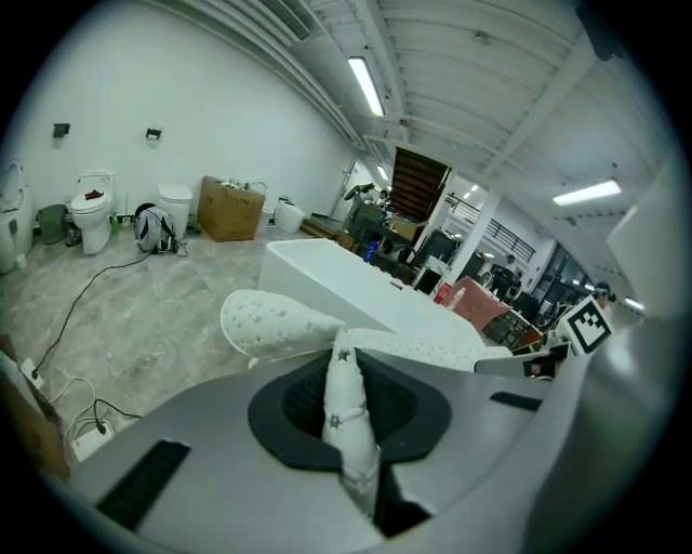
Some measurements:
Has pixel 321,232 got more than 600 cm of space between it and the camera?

no

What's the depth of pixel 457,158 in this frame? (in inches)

approx. 97.3 in

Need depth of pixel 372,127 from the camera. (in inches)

approx. 109.3 in

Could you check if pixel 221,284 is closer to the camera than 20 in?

no

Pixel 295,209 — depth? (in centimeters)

approx. 293.6 cm

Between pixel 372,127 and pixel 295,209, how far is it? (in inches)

approx. 96.1 in

